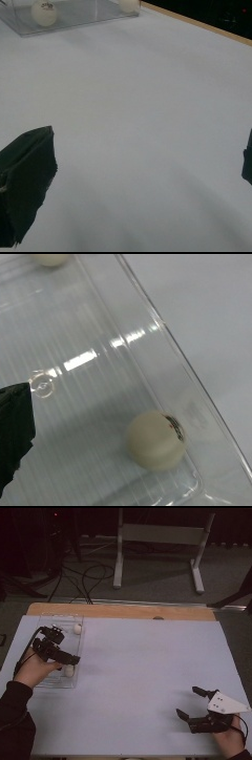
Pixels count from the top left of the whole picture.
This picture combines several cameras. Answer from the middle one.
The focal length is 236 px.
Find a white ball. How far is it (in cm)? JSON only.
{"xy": [155, 441], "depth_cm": 16.3}
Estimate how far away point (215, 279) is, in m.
0.215
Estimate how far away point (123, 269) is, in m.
0.213
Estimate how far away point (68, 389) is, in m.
0.188
